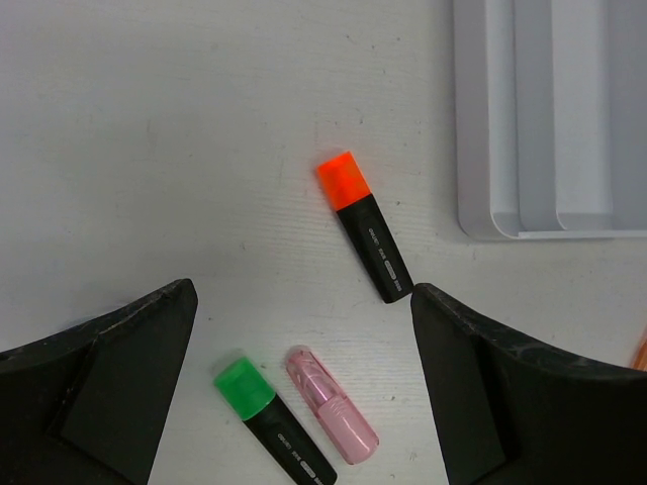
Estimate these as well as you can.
The side of the gripper that the white tray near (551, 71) is on is the right.
With respect to the gripper tips, the lateral displacement of the pink cap near (354, 437) is 31 millimetres to the right.
The separation between the fingertips and the green cap near (239, 383) measures 127 millimetres.
Ignoring sideways offset, the white tray is ahead of the fingertips along the approach axis by 191 millimetres.
